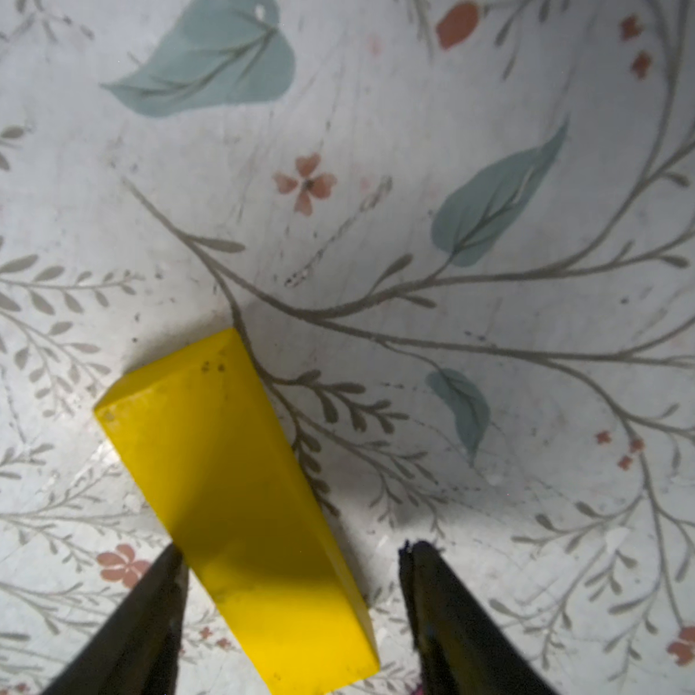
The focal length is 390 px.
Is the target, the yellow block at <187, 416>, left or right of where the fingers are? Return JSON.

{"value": "left"}

